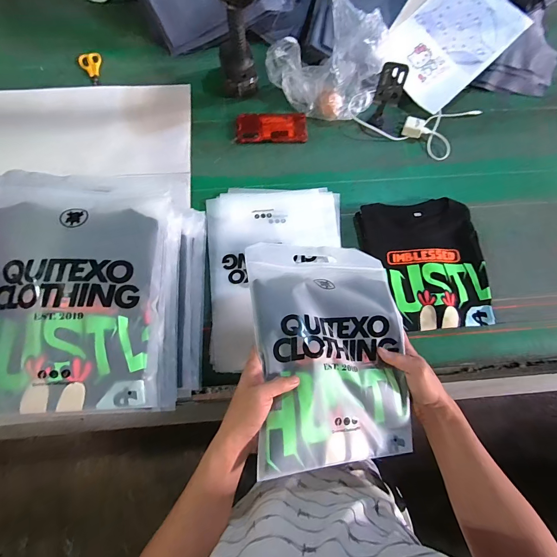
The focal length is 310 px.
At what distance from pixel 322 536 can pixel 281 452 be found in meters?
0.090

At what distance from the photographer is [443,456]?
43.4 cm

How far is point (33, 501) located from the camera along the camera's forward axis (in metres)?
1.371

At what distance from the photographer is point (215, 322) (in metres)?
0.603

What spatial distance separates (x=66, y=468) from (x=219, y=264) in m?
1.444

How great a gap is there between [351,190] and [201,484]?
61.1 centimetres

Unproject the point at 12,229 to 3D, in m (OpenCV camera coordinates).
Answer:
(-0.370, -0.068, 0.434)

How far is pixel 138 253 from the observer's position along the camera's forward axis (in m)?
0.438

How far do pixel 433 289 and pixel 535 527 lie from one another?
375mm

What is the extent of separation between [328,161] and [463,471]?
0.645 meters

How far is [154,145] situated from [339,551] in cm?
80.5

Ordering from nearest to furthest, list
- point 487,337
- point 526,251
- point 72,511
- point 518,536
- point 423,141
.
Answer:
1. point 518,536
2. point 487,337
3. point 526,251
4. point 423,141
5. point 72,511

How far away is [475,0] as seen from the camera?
2.556 feet

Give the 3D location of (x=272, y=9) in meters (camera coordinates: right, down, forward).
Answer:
(-0.014, -0.673, 0.780)

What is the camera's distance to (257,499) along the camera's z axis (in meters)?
0.409

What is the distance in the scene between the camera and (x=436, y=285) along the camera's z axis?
0.631 m

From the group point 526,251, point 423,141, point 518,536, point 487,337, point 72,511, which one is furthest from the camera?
point 72,511

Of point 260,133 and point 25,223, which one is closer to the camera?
point 25,223

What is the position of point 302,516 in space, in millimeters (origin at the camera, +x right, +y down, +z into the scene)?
(28, 280, 367)

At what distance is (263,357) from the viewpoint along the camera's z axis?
42.8 cm

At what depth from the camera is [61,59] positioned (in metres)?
0.791

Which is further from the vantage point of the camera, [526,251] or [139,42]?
[139,42]
